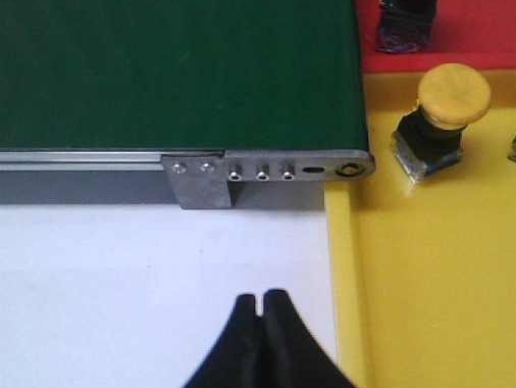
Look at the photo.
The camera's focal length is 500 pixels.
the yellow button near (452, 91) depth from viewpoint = 265 mm
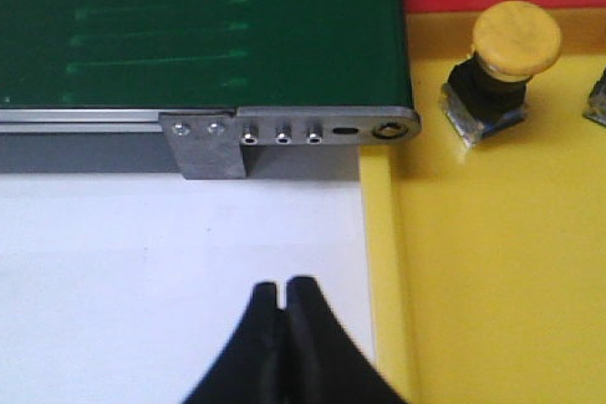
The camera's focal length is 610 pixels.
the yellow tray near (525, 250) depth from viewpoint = 303 mm
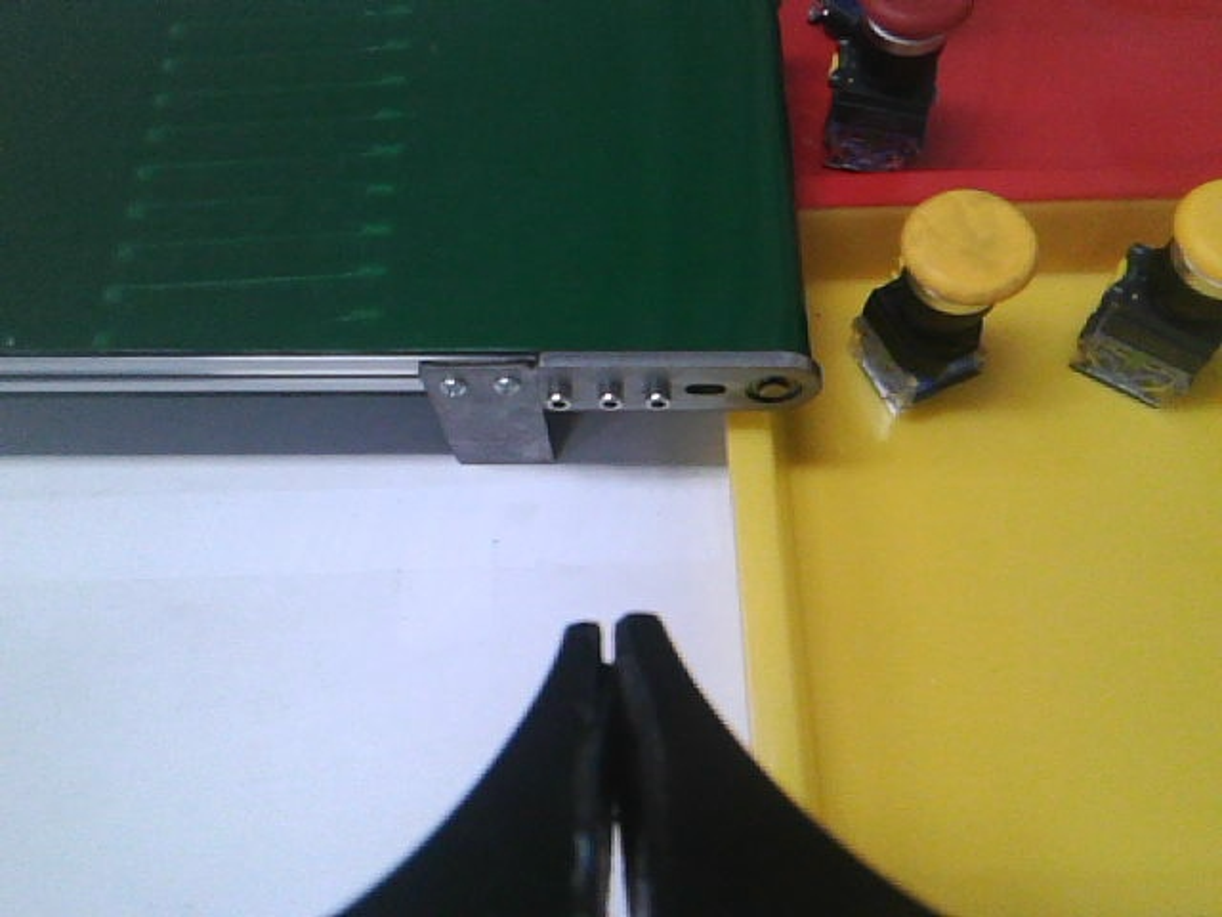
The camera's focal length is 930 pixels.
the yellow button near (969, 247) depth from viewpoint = 265 mm
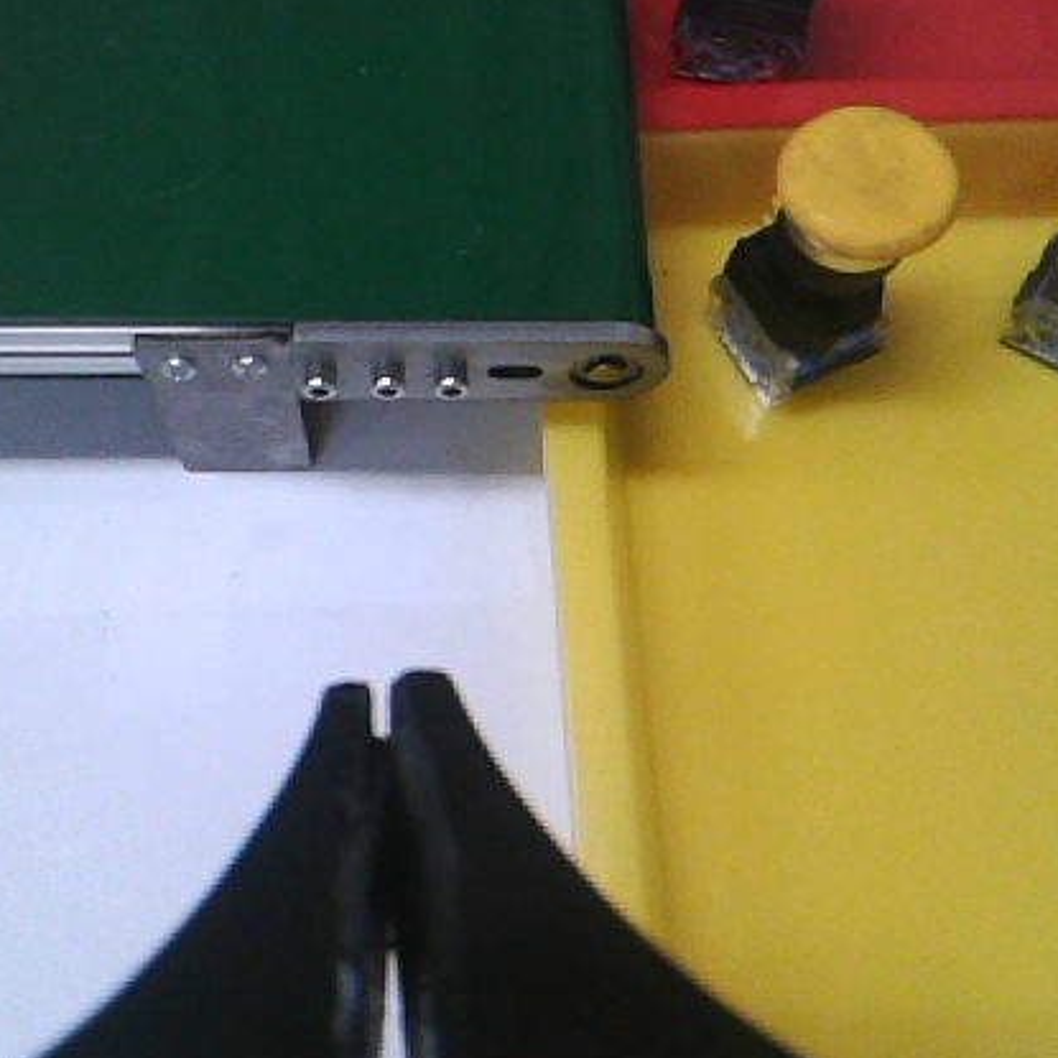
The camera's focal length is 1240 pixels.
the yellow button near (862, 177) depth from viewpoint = 266 mm
